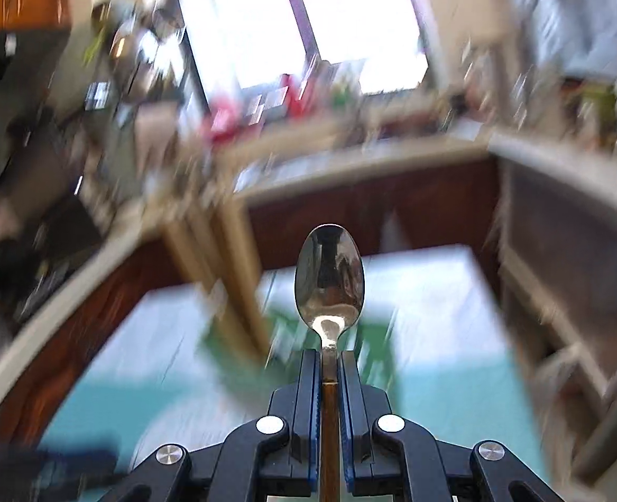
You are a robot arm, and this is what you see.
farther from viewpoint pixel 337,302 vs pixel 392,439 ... Pixel 337,302.
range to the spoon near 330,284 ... 14.6 cm.
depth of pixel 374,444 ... 7.1 cm.
